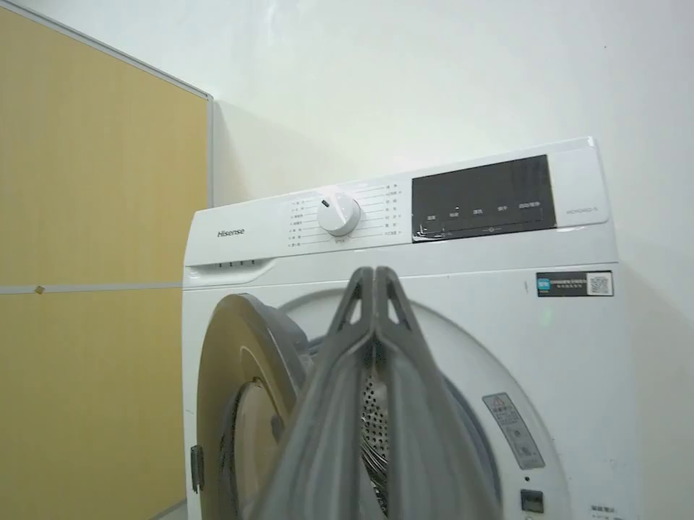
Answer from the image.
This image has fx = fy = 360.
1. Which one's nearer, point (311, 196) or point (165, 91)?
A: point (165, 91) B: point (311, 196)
B
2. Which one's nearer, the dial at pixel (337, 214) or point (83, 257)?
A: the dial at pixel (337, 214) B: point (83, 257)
A
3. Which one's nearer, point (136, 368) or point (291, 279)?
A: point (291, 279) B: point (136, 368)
A
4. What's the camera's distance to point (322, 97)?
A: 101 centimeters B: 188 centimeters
A
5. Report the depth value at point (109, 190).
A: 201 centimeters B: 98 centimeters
B
